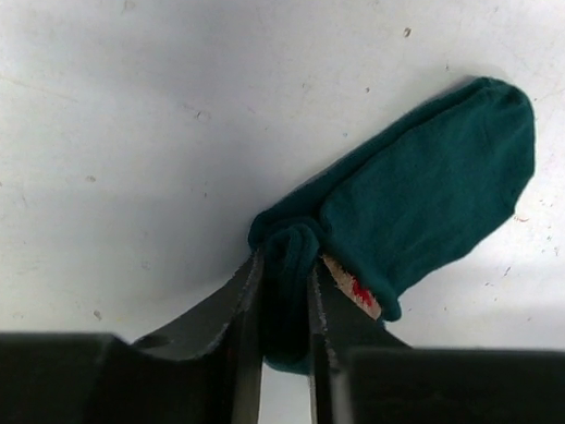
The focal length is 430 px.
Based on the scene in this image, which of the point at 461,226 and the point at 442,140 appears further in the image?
the point at 461,226

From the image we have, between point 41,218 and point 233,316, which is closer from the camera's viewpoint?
point 233,316

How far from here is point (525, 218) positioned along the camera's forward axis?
0.752 feet

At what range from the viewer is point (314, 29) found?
0.130 m

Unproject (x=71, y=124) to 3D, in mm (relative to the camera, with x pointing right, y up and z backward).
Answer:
(-57, 23, -117)

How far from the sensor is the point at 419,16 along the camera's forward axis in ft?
0.465

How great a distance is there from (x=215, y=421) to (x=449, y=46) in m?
0.146

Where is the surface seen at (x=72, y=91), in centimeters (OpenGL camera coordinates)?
(-5.4, 3.1, -11.3)

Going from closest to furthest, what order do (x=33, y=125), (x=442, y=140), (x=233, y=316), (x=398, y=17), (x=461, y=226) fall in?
(x=233, y=316)
(x=33, y=125)
(x=398, y=17)
(x=442, y=140)
(x=461, y=226)

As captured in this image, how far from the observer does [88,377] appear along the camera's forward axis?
0.034m

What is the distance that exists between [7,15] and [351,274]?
0.133m

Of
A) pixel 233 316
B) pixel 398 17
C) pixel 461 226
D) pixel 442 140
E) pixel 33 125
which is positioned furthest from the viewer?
pixel 461 226

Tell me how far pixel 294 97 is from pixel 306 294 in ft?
0.212

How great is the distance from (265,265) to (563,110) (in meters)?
0.167

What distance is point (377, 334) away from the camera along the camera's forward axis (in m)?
0.081

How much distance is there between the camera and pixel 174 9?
0.113 m

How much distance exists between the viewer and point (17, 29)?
10.2 centimetres

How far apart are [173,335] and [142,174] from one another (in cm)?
6.6

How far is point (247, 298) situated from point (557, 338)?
0.345m

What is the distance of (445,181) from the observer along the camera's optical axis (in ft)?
0.571

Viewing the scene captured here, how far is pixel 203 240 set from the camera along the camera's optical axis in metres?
0.152

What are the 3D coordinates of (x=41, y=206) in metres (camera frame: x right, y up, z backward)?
(-0.068, 0.002, -0.124)
